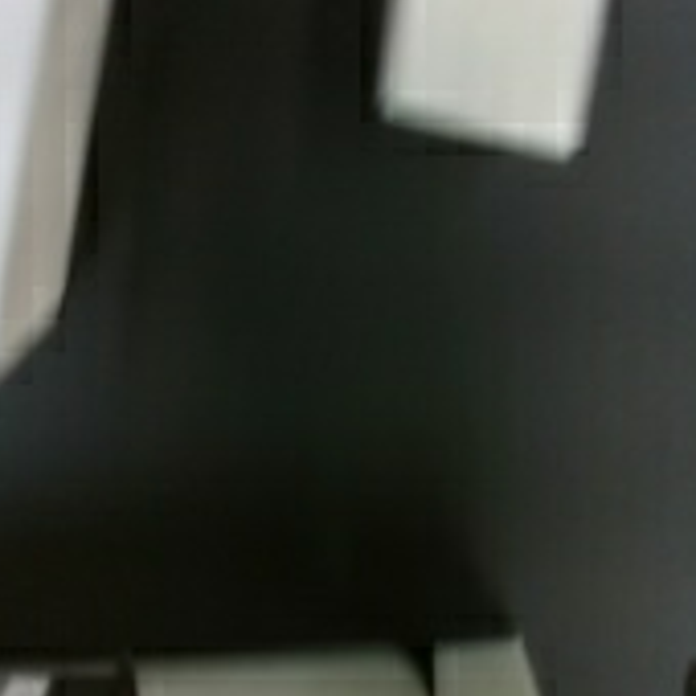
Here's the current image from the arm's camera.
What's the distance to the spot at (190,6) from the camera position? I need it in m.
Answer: It's roughly 0.130 m from the lens.
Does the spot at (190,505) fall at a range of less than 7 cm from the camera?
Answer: No.
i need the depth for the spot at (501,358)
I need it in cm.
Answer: I'd estimate 14.3 cm.
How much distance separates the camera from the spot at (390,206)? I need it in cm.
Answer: Depth: 13.7 cm.
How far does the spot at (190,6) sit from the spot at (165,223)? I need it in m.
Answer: Somewhere around 0.025 m.
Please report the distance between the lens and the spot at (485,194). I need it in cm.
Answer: Looks like 13.7 cm.
